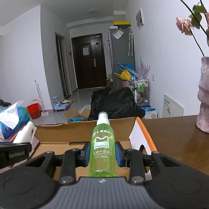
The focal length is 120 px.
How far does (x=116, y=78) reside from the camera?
278.0cm

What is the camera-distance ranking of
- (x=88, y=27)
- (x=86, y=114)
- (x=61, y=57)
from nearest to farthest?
(x=86, y=114)
(x=61, y=57)
(x=88, y=27)

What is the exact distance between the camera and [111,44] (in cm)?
252.7

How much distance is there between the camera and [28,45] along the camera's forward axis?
2061 mm

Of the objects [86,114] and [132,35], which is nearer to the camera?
[86,114]

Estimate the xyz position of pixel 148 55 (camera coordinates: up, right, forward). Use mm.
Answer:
(778, 672, 1674)

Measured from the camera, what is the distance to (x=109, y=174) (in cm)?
9.7

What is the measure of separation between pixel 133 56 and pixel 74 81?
8.237 ft

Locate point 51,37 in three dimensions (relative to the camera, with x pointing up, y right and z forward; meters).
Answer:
(1.779, -1.353, 2.527)

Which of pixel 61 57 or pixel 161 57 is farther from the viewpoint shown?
pixel 61 57

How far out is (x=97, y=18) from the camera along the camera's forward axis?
11.514ft

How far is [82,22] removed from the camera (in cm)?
356.8

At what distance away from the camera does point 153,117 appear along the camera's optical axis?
1.453m

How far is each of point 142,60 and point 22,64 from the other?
102.42 inches

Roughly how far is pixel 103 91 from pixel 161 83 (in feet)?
2.326

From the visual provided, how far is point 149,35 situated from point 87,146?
179.9 centimetres

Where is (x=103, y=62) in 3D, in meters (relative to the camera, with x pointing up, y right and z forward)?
(1.588, -0.054, 4.312)

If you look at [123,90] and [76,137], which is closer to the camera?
[76,137]

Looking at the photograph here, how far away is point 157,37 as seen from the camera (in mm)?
1199

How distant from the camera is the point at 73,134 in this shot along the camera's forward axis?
12.29 inches

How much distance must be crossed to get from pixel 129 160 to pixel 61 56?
3.926 m

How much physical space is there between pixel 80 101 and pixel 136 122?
2985 millimetres

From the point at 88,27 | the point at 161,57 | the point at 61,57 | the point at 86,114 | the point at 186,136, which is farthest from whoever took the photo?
the point at 88,27
